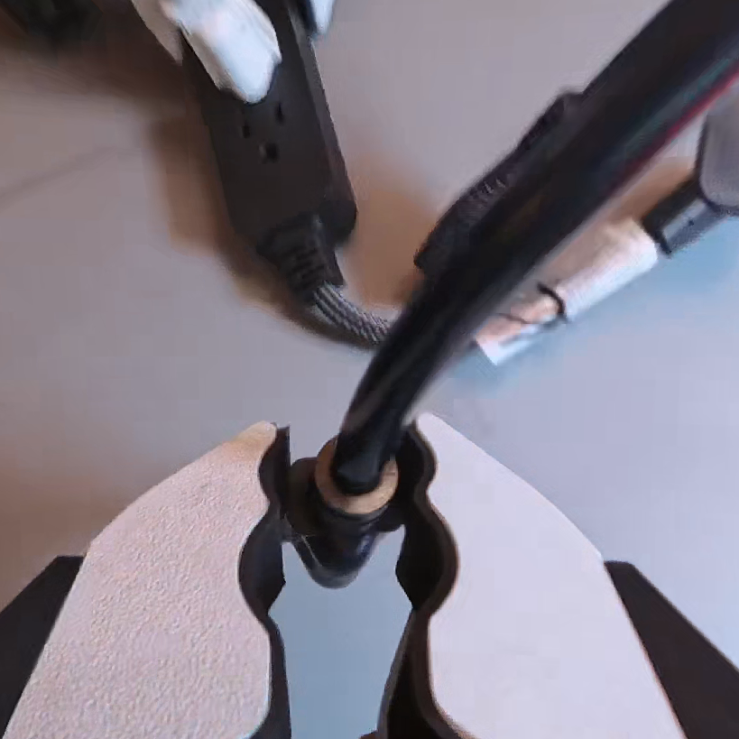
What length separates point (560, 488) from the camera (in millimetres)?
221

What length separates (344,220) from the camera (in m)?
0.254

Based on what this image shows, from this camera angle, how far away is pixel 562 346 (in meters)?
0.238

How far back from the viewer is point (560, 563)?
89 mm

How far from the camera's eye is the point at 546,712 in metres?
0.068

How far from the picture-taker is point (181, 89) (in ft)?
1.002
